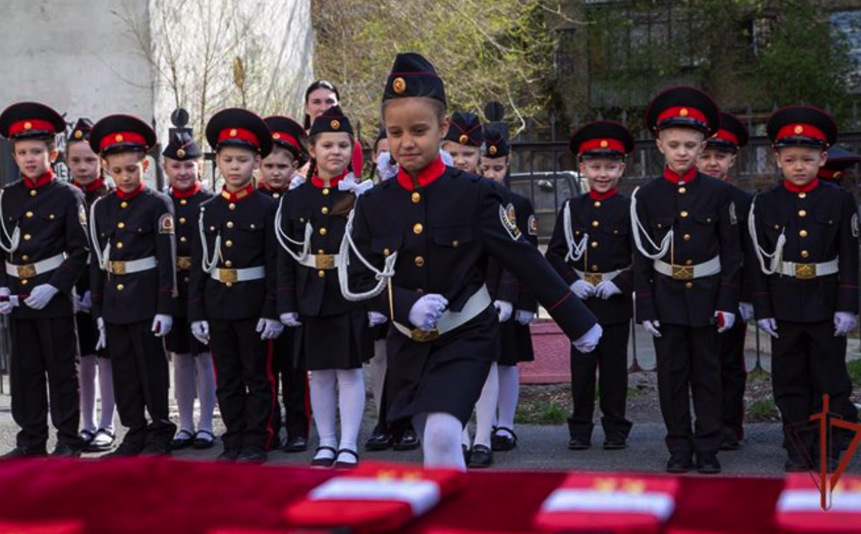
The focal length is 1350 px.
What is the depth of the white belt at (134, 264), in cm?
809.4
